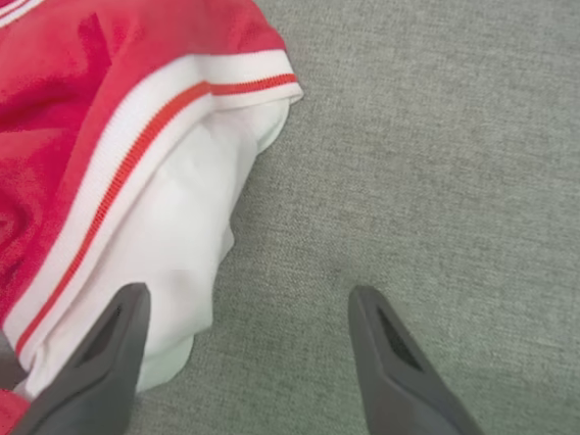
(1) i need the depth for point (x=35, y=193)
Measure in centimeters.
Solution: 13.2 cm.
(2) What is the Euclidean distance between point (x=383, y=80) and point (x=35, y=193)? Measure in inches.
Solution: 4.8 in.
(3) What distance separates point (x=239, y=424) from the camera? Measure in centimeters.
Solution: 14.4 cm.
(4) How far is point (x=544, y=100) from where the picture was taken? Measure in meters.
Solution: 0.181 m.
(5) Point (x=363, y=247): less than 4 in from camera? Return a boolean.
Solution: False
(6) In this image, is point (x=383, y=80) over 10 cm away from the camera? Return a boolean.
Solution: True
